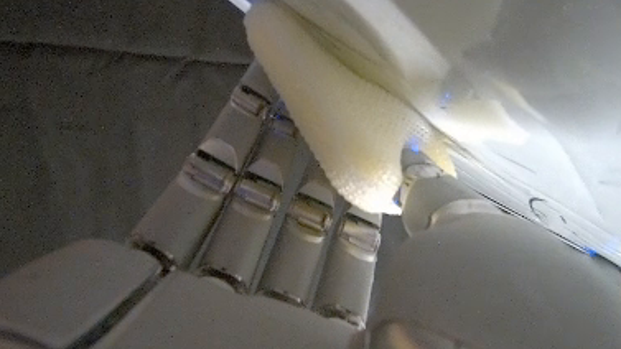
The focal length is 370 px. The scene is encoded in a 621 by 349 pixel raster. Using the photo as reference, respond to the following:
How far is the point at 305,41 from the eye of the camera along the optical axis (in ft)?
0.351

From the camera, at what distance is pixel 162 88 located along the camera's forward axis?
509mm

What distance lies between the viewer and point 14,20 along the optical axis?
16.48 inches

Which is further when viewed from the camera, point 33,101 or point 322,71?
point 33,101

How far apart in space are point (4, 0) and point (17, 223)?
244mm

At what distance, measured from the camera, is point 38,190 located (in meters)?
0.470

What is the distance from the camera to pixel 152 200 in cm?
54.1

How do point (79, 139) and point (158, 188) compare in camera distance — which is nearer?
point (79, 139)

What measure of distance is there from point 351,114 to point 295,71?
0.020 metres

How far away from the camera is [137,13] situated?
0.473 metres

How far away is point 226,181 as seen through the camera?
10.3 centimetres

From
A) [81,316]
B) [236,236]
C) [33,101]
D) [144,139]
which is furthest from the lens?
[144,139]

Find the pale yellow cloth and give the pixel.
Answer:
[340, 129]

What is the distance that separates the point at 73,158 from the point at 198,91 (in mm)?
184

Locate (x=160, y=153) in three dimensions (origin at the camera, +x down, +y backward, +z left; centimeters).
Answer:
(-2.6, -53.0, 21.7)

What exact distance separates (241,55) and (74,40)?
0.677ft

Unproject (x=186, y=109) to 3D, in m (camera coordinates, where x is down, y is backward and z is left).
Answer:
(-0.084, -0.531, 0.177)

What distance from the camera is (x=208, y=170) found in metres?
0.102
